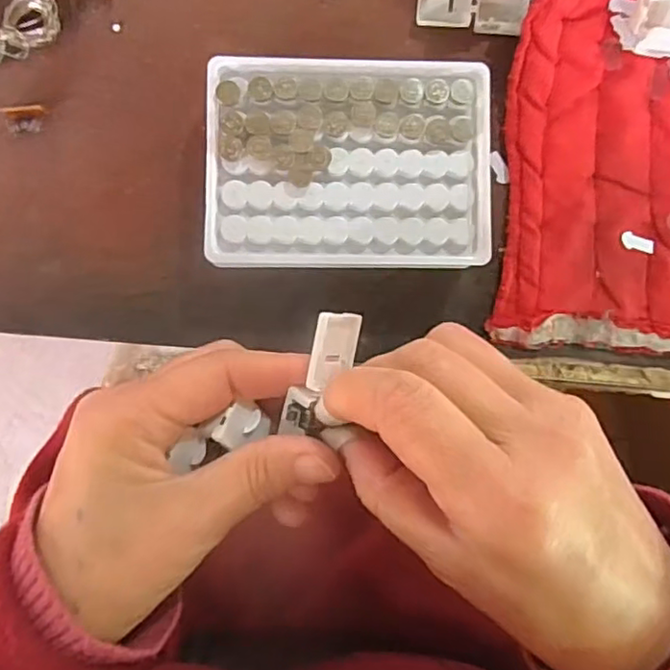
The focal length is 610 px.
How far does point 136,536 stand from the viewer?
0.649 feet

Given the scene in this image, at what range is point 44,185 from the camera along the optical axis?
0.978 ft

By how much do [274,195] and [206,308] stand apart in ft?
0.227

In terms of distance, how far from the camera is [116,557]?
0.644 ft

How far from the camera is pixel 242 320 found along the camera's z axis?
308 millimetres

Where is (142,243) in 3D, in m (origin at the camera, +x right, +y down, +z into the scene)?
(-0.097, -0.046, 0.302)

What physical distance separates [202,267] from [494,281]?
14.9 centimetres

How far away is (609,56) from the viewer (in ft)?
0.996

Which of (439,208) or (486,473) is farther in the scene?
(439,208)

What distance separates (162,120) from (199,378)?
159mm

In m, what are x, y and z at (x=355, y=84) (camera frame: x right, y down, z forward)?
(0.009, -0.115, 0.269)

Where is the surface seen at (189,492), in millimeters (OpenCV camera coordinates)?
(-47, 51, 205)

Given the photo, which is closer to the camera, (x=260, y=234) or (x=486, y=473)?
(x=486, y=473)

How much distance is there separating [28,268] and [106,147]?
7.2 cm

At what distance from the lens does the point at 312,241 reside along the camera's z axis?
0.916 ft

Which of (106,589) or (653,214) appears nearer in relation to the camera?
(106,589)

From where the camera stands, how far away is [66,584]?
195 millimetres

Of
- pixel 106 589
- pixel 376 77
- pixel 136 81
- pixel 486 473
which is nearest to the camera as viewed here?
pixel 486 473

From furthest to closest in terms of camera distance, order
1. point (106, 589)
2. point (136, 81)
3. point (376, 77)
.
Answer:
1. point (136, 81)
2. point (376, 77)
3. point (106, 589)

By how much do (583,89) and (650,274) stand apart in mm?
100

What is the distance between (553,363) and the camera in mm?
318

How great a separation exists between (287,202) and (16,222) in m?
0.141

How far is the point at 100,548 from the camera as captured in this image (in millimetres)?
196
